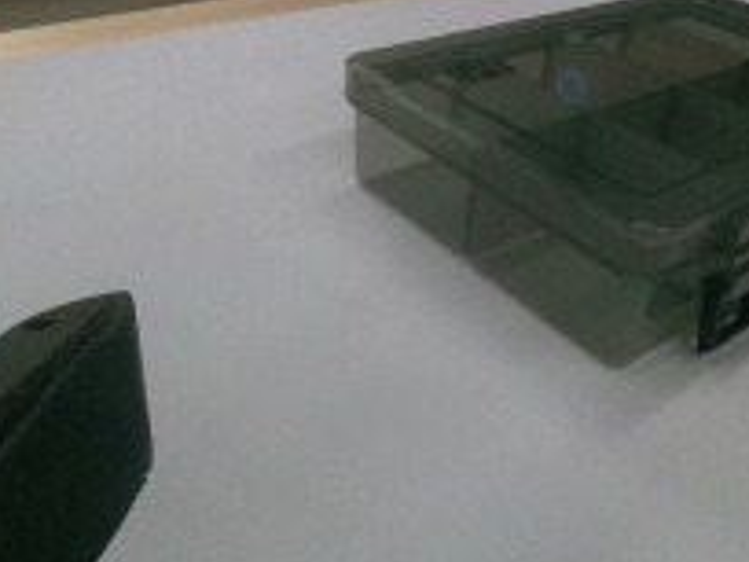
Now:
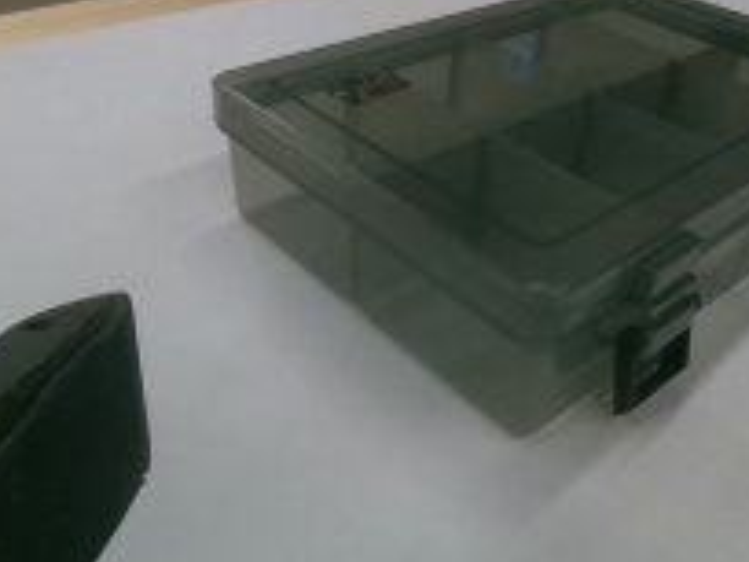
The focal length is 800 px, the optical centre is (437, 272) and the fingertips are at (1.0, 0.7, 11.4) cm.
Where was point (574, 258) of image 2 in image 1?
[671, 207]
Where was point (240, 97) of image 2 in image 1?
[373, 75]
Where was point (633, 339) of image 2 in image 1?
[719, 283]
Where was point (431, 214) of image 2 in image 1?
[548, 170]
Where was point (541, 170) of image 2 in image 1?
[635, 141]
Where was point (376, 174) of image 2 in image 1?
[499, 138]
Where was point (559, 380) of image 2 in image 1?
[649, 325]
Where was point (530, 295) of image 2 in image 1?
[636, 233]
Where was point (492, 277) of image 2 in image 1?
[601, 219]
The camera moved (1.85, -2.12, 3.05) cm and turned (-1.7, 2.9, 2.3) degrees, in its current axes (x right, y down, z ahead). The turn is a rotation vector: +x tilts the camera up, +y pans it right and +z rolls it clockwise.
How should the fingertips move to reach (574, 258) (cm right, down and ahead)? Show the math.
Match in image 1: (671, 207)
Lens distortion: small
With the camera's turn undone = (671, 207) rotated by (1.7, -2.9, -2.3) degrees = (625, 176)
Disparity in y = 176 - 258 = -82 px
Pixels from centre = 176 - 272 = -96 px
Depth = (focal length × move down - pixels from centre × move ahead) / disparity = (800 × (-2.12) - (-96) × 3.05) / (-82) = (-1696 - (-292.8)) / (-82) = -1403.2 / (-82) = 17.1 cm
Right of the camera = (x - centre x) × depth / focal length = (574 - 437) × 17.1 / 800 = 2.9 cm
Down from the camera = (y - centre y) × depth / focal length = (258 - 272) × 17.1 / 800 = -0.3 cm
From the fingertips = (right, down, depth) - fingertips = (2.9, -0.3, 17.1) - (1.0, 0.7, 11.4) = (1.9, -1.0, 5.7) cm
Between the fingers? no
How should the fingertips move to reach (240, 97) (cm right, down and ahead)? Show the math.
Match in image 1: (373, 75)
Lens distortion: small
With the camera's turn undone = (373, 75) rotated by (1.7, -2.9, -2.3) degrees = (323, 52)
Disparity in x = 323 - 240 = 83 px
Pixels from centre = 323 - 437 = -114 px
Depth = (focal length × move right - pixels from centre × move ahead) / disparity = (800 × 1.85 - (-114) × 3.05) / 83 = (1480 - (-347.7)) / 83 = 1827.7 / 83 = 22.0 cm
Right of the camera = (x - centre x) × depth / focal length = (240 - 437) × 22.0 / 800 = -5.4 cm
Down from the camera = (y - centre y) × depth / focal length = (97 - 272) × 22.0 / 800 = -4.8 cm
From the fingertips = (right, down, depth) - fingertips = (-5.4, -4.8, 22.0) - (1.0, 0.7, 11.4) = (-6.4, -5.5, 10.6) cm
Between the fingers? no
